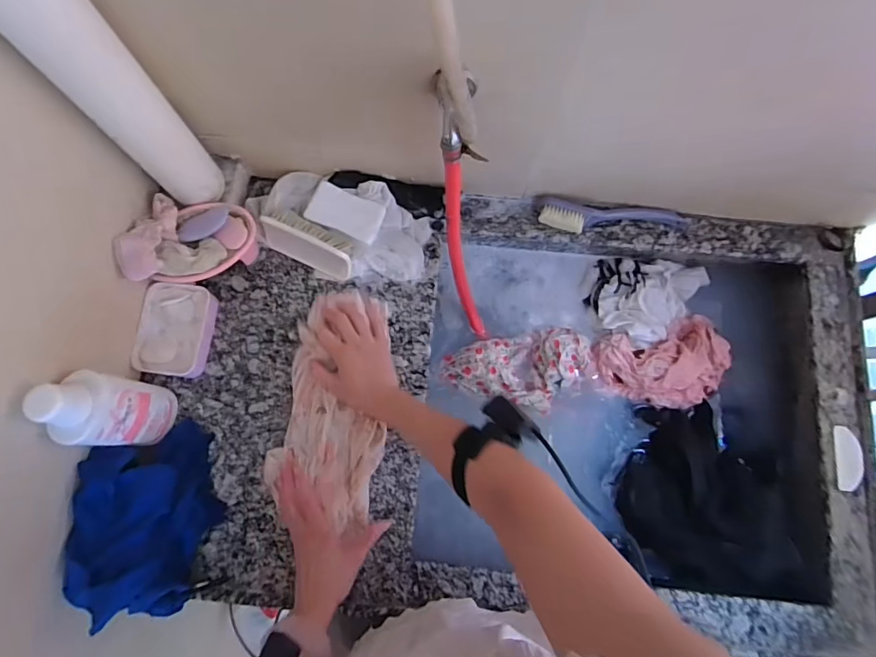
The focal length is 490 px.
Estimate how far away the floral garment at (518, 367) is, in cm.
79.8
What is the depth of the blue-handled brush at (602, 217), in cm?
72.2
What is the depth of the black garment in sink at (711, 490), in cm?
72.8
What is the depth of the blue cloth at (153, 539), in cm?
60.3
